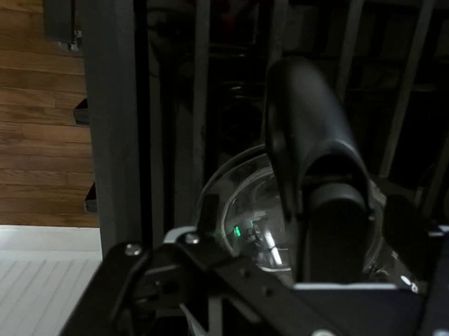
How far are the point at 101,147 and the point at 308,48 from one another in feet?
0.567

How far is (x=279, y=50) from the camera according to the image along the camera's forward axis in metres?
0.239

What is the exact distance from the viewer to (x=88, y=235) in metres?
1.373

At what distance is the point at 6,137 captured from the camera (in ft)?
4.066

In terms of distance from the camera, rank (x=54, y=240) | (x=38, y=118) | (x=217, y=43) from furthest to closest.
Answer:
(x=54, y=240) > (x=38, y=118) > (x=217, y=43)

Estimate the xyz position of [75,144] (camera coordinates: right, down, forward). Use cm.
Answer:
(-53.7, -8.4, 126.7)

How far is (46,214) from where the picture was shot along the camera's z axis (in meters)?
1.372

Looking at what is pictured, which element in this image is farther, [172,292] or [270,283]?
[172,292]

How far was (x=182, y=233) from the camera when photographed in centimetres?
12.1

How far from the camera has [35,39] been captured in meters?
1.118

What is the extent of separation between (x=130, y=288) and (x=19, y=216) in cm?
149.4

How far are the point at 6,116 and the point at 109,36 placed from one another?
46.97 inches

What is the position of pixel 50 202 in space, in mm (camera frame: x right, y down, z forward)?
(-665, 134, 1352)

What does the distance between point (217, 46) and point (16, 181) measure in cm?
130.6

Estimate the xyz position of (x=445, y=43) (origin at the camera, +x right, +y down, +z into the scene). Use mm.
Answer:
(179, -102, 271)

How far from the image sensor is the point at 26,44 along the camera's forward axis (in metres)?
1.123

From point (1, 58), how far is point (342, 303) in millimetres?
1341

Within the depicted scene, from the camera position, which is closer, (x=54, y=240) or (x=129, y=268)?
(x=129, y=268)

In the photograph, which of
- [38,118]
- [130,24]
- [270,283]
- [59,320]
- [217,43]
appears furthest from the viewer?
[38,118]

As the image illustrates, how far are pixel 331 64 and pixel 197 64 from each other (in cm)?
10.4

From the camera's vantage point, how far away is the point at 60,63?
1.152 meters

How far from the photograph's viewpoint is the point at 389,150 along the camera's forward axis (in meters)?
0.277

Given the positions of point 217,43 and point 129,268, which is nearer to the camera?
point 129,268
